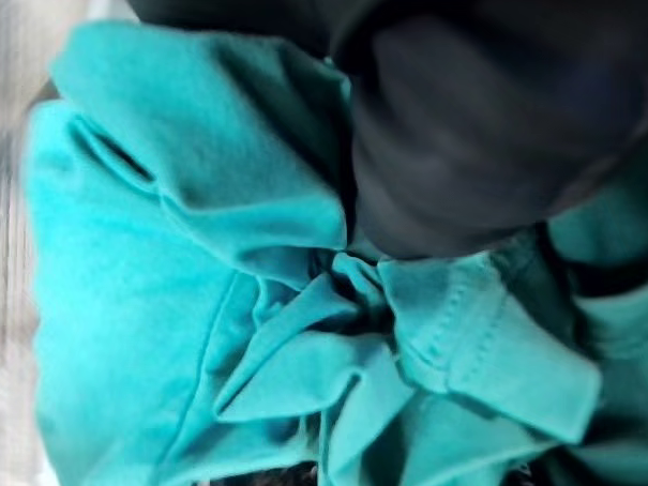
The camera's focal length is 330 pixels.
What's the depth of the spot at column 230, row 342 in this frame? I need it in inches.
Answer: approximately 4.1 inches
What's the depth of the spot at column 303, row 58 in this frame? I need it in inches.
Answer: approximately 3.7 inches
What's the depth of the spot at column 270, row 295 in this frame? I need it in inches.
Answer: approximately 3.9 inches
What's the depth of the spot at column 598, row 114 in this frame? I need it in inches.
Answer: approximately 2.4 inches
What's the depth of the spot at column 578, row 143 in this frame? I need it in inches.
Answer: approximately 2.6 inches
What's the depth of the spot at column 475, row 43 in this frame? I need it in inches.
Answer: approximately 2.4 inches
